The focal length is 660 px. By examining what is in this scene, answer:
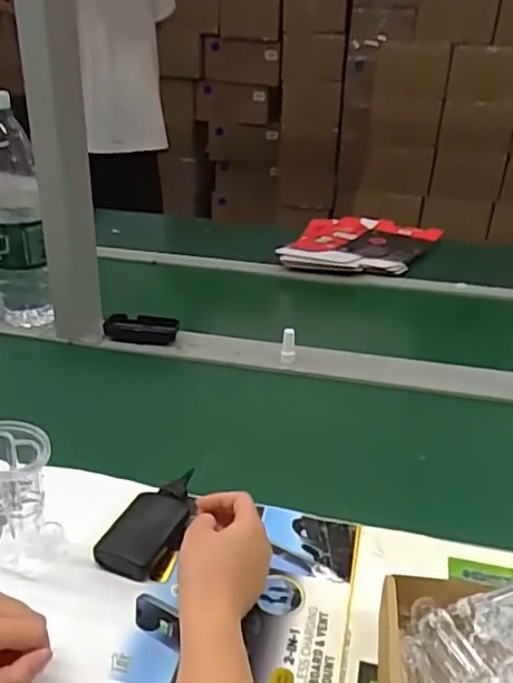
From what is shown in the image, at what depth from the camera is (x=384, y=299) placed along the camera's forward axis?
51.96 inches

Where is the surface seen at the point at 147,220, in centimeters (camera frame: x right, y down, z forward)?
(-26.8, -29.6, 164.1)

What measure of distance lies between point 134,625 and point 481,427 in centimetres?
58.4

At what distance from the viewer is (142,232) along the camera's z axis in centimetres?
164.6

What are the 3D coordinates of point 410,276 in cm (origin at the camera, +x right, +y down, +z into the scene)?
(30.2, -12.5, 131.6)

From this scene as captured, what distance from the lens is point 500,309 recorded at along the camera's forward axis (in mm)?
1291

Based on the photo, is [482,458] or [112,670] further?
[482,458]

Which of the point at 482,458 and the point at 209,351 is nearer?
the point at 482,458

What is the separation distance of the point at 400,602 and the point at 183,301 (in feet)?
3.32

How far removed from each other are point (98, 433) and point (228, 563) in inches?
24.96

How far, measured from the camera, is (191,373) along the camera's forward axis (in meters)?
0.97

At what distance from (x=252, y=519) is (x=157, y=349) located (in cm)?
50.6

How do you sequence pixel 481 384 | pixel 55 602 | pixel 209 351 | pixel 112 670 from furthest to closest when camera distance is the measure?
pixel 209 351 → pixel 481 384 → pixel 55 602 → pixel 112 670

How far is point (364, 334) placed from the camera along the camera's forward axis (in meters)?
1.41

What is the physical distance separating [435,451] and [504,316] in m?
0.47

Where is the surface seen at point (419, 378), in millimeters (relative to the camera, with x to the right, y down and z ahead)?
(230, 53, 931)

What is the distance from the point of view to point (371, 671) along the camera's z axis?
0.48 metres

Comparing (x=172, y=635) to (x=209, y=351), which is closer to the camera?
(x=172, y=635)

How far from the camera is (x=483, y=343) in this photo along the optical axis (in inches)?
53.67

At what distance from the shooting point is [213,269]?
1.37 m

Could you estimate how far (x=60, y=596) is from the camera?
0.53m

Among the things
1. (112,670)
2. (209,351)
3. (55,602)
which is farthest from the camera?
(209,351)

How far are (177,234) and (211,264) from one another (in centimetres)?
27.9
